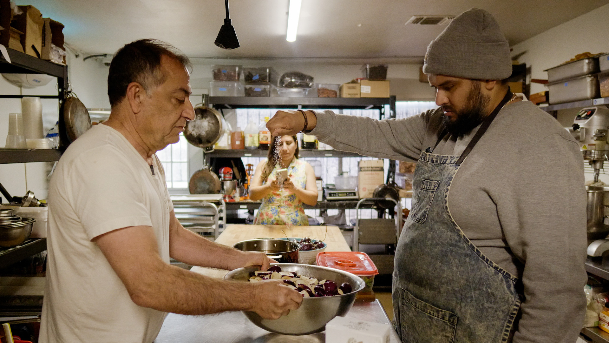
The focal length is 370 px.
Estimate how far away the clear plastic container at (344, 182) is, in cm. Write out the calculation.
Opposite edges: (334, 180), (358, 180)
Real span ≈ 33.2 cm
Apparent span = 358 - 334 = 24 px
Depth = focal length · real span / apparent span = 370 · 33.2 / 24 = 511.8 cm
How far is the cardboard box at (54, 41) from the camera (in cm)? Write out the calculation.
Opposite edges: (55, 20), (53, 62)
Real span ≈ 28.6 cm
Apparent span = √((55 - 53)² + (62 - 20)²) = 42 px
Depth = focal length · real span / apparent span = 370 · 28.6 / 42 = 252.0 cm
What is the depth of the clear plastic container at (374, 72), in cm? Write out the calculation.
Opposite edges: (362, 71), (387, 72)
Real span ≈ 34.7 cm
Apparent span = √((387 - 362)² + (72 - 71)²) = 25 px
Depth = focal length · real span / apparent span = 370 · 34.7 / 25 = 513.6 cm
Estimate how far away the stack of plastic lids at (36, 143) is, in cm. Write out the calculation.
Opposite edges: (26, 142), (50, 141)
Real span ≈ 16.2 cm
Apparent span = √((50 - 26)² + (142 - 141)²) = 24 px
Depth = focal length · real span / apparent span = 370 · 16.2 / 24 = 249.8 cm
